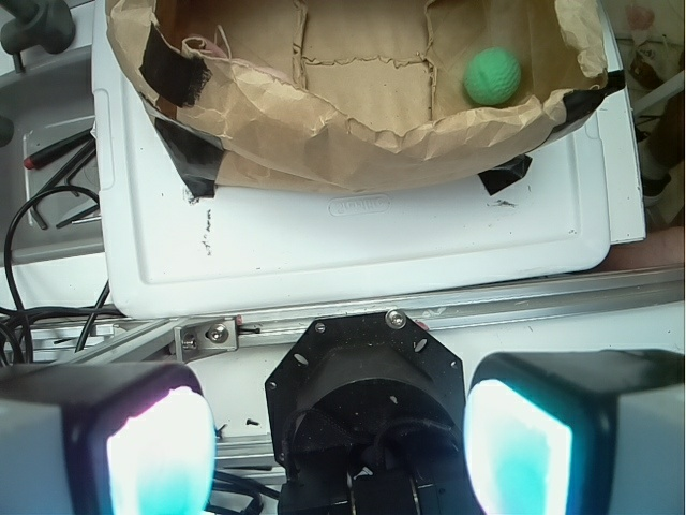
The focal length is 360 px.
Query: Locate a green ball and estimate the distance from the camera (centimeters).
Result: (492,77), 26 centimeters
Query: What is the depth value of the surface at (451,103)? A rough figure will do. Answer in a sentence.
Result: From where the picture was taken, the surface at (451,103) is about 29 centimeters away.
